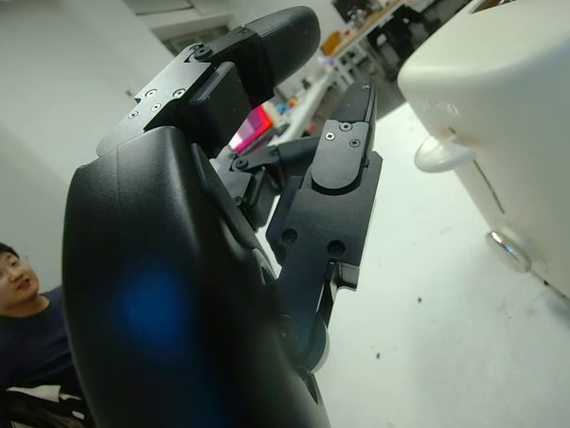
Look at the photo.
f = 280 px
Question: Depth to the point at <154, 54>, please. Reply in plain English.
Answer: The z-distance from the camera to the point at <154, 54> is 2674 millimetres.

Question: The point at <416, 238> or the lever @ <449, 155>: which one is farther away from the camera? Reply in plain English.
Answer: In this photo, of the point at <416, 238> and the lever @ <449, 155>, the more distant one is the point at <416, 238>.

Question: delta depth the point at <24, 16> vs the point at <465, 338>? Reply in plain English.
Answer: Compared with the point at <465, 338>, the point at <24, 16> is farther from the lens by 1698 millimetres.

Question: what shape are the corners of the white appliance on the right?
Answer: Smoothly rounded

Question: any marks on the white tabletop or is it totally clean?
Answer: It has a few small dark specks on it.

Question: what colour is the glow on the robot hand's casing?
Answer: The glow is blue.

Question: Compare the depth of the point at <548, 83> and the point at <400, 151>; which is closer to the camera? Reply in plain English.
Answer: Of the point at <548, 83> and the point at <400, 151>, nearest the camera position is the point at <548, 83>.

